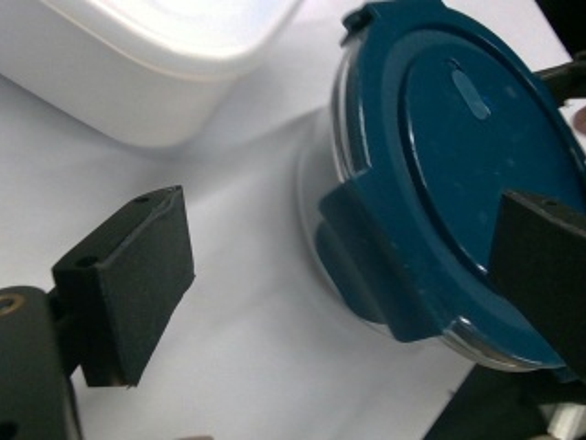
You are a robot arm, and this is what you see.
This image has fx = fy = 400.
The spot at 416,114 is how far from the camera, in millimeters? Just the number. 129
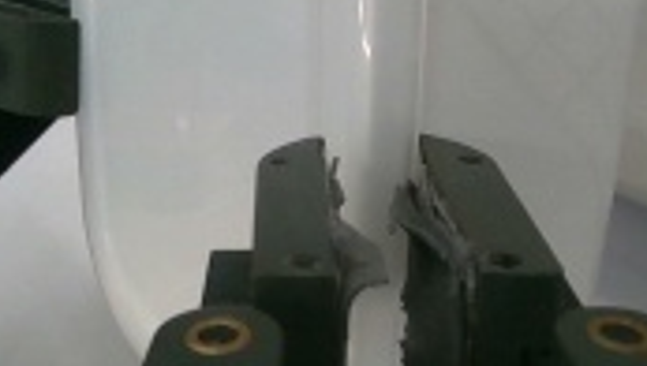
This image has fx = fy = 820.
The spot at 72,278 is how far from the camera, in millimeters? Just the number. 451
